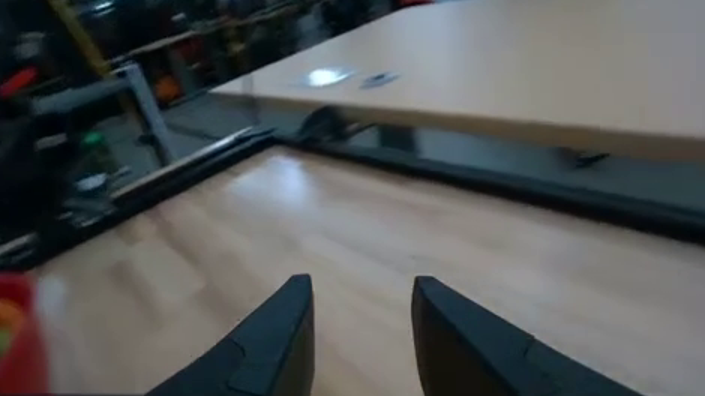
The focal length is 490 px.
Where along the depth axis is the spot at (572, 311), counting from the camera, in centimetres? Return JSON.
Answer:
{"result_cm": 31.5}
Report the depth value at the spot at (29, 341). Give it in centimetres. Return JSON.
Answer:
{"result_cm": 27.0}
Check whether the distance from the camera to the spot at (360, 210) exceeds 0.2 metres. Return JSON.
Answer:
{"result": true}
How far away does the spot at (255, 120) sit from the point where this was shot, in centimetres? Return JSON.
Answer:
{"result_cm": 107.0}
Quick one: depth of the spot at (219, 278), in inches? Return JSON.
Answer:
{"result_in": 18.4}
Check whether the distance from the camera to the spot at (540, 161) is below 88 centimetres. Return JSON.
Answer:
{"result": true}
